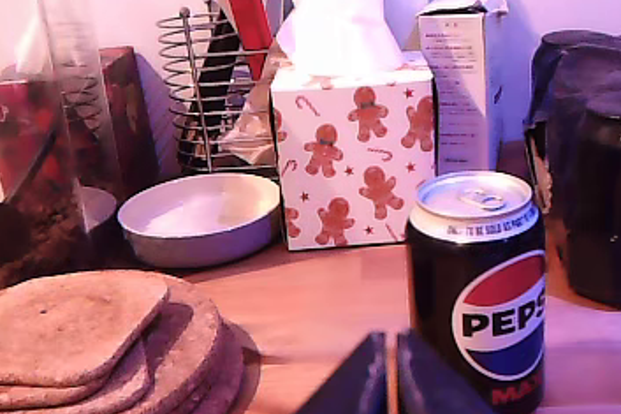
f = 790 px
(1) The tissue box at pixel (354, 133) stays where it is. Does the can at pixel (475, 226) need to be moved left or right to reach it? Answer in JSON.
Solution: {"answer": "left"}
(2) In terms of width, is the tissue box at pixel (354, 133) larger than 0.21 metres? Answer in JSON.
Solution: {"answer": false}
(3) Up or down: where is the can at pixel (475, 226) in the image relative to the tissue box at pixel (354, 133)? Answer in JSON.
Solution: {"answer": "down"}
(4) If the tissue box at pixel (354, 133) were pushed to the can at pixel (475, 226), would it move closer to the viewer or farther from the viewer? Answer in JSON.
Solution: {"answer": "closer"}
